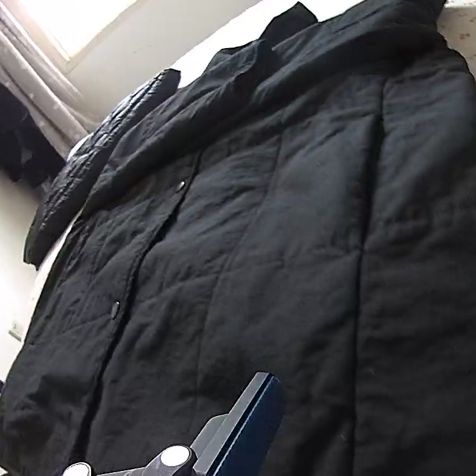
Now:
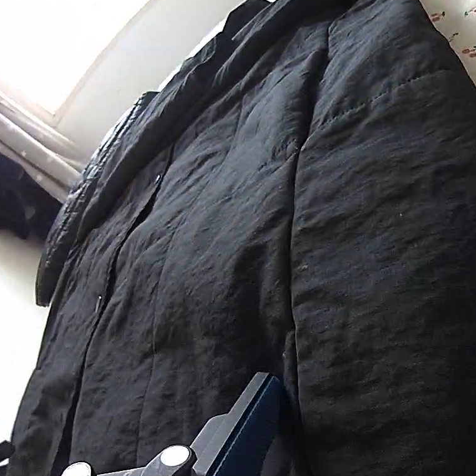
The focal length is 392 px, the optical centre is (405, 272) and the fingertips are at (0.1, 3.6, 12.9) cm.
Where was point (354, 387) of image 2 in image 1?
[405, 474]
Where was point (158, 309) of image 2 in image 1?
[205, 357]
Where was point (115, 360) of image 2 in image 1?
[148, 386]
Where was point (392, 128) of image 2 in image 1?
[451, 255]
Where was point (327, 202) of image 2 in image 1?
[393, 318]
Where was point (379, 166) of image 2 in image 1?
[440, 297]
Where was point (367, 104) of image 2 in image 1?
[430, 220]
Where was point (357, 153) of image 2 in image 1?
[420, 274]
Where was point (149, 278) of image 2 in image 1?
[190, 317]
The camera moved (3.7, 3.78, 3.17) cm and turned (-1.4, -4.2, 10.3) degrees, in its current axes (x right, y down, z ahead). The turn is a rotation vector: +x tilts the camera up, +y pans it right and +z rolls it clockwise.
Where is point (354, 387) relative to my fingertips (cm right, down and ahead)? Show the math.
Match in image 1: (405, 474)
Lens distortion: large, but it mostly cancels out here
Without the rotation = (405, 474) rotated by (1.4, 4.2, -10.3) degrees = (469, 457)
Parallax in x = 469 − 354 = 115 px
Pixels from centre = 469 − 405 = 64 px
Depth = (focal length × move right − pixels from centre × move ahead) ÷ parallax = (392 × 3.7 − 64 × 3.17) ÷ 115 = (1450.4 − 202.88) ÷ 115 = 1247.52 ÷ 115 = 10.8 cm
Right of the camera = (x − centre x) × depth ÷ focal length = (354 − 405) × 10.8 ÷ 392 = -1.4 cm
Down from the camera = (y − centre y) × depth ÷ focal length = (387 − 272) × 10.8 ÷ 392 = 3.2 cm
From the fingertips = (right, down, depth) − fingertips = (-1.4, 3.2, 10.8) − (0.1, 3.6, 12.9) = (-1.5, -0.4, -2.1) cm
Would the fingertips close on that exact spot? yes
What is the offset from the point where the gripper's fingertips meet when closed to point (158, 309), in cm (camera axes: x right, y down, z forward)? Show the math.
Match in image 1: (205, 357)
Lens distortion: too large to triangulate
Depth ≈ 17.0 cm
Right of the camera ≈ -12.6 cm
Down from the camera ≈ 1.9 cm
From the fingertips = (right, down, depth) − fingertips = (-12.6, 1.9, 17.0) − (0.1, 3.6, 12.9) = (-12.7, -1.7, 4.1) cm
Would the fingertips close on that exact spot? no
